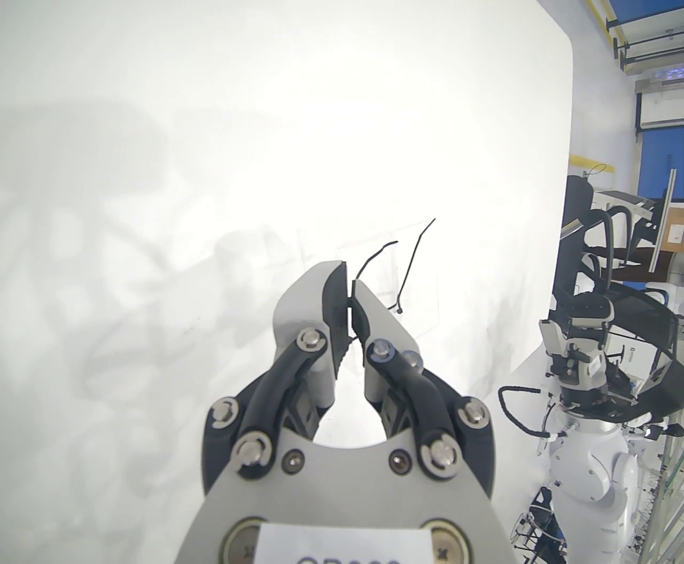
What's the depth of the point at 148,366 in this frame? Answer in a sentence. The point at 148,366 has a depth from the camera of 13.7cm.
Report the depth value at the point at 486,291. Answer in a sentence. Relative to the camera, the point at 486,291 sits at a depth of 35.2cm.
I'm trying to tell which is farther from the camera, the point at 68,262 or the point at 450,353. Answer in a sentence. Of the point at 68,262 and the point at 450,353, the camera is farther from the point at 450,353.
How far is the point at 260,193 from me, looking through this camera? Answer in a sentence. The range from the camera to the point at 260,193 is 15.7cm.
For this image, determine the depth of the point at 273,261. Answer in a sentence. The camera sees the point at 273,261 at a depth of 17.0cm.
